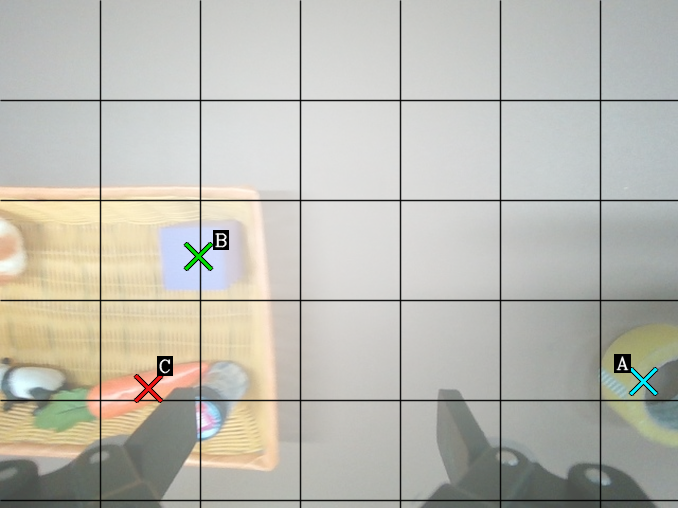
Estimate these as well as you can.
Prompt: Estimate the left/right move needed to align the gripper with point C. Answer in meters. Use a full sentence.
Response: I need to move sideways to line up with point C, and the move is 0.200 meters to the left.

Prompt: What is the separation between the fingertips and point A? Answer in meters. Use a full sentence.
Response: The straight-line distance between the gripper tips and point A is 0.369 meters.

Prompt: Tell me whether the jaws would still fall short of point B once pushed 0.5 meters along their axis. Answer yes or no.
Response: No

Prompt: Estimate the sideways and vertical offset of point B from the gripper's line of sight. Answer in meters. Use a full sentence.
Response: To face point B head-on, the hand should translate 0.124 meters to the left and 0.045 meters up.

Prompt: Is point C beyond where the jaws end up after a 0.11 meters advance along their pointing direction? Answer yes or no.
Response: Yes

